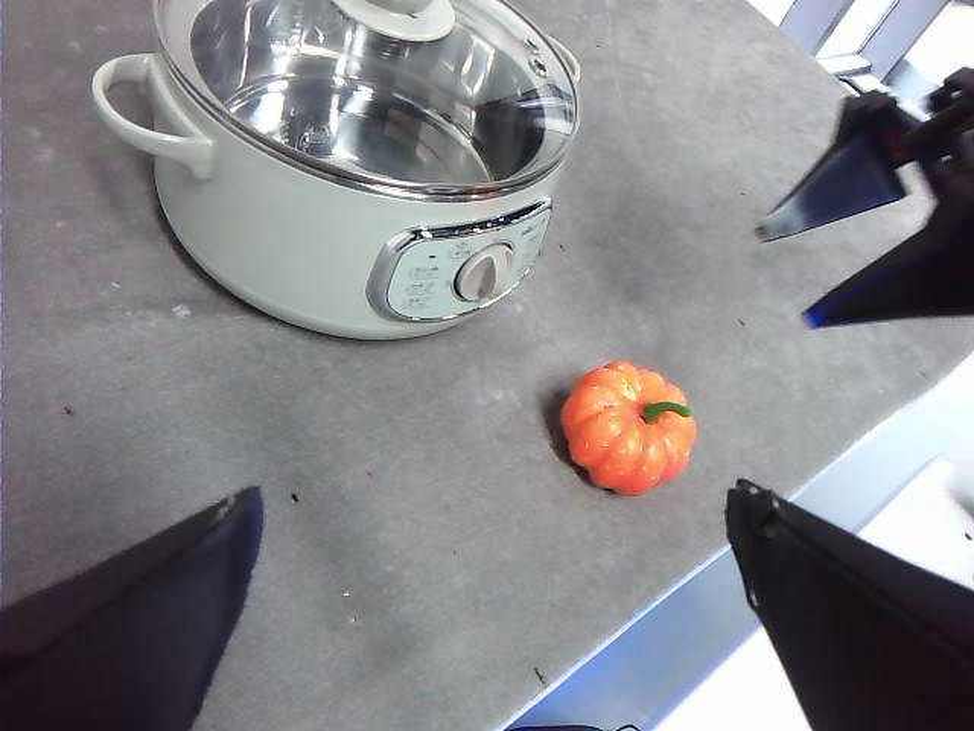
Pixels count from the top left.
**Question:** To pick up the orange pumpkin, how wide is it across?
**Answer:** About 8.5 cm.

**Question:** Tell me the distance from the viewpoint to the lid at (464, 113).
**Answer:** About 49.4 cm.

**Question:** which one is more distant the round knob at (484, 273) or the pot
**Answer:** The pot.

